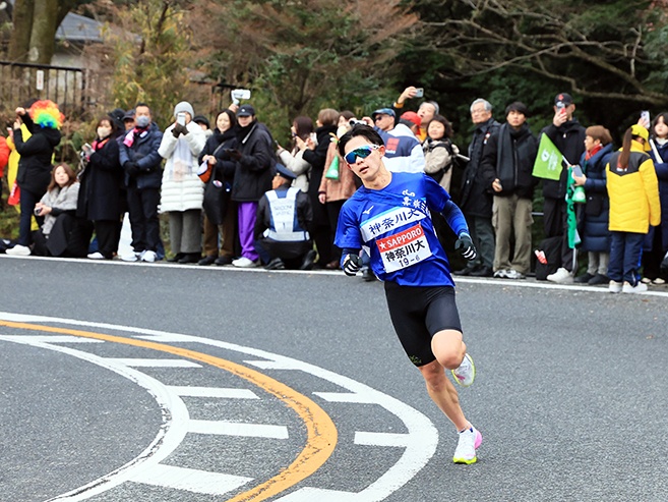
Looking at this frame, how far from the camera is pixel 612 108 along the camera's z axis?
27.9 m

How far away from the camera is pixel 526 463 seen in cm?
699

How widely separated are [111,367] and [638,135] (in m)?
7.17

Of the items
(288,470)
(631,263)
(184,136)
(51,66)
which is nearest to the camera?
(288,470)

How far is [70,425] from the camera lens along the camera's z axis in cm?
791

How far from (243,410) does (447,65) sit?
792 inches

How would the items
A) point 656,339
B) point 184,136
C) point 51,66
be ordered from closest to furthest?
point 656,339 < point 184,136 < point 51,66

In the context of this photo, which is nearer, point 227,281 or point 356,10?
point 227,281

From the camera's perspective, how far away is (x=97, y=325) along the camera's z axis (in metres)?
12.2

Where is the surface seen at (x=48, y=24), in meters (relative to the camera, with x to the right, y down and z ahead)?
(-7.14, -5.64, 32.19)

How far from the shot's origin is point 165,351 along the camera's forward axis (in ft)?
35.1

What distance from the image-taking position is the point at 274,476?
672 centimetres

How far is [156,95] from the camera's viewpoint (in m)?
23.8

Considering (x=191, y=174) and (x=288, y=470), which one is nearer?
(x=288, y=470)

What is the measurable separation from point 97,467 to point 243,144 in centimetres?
1019

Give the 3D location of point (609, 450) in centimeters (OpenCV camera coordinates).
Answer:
(156, 113, 730)

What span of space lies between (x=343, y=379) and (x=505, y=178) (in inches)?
256

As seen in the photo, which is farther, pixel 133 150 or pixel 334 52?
pixel 334 52

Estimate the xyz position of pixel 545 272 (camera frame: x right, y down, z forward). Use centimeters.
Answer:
(251, 25, 1530)

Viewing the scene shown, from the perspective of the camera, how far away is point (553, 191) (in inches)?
605

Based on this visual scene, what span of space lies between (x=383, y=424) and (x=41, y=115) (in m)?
11.7

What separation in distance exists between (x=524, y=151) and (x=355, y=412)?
25.6 feet

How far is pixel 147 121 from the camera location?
17485 mm
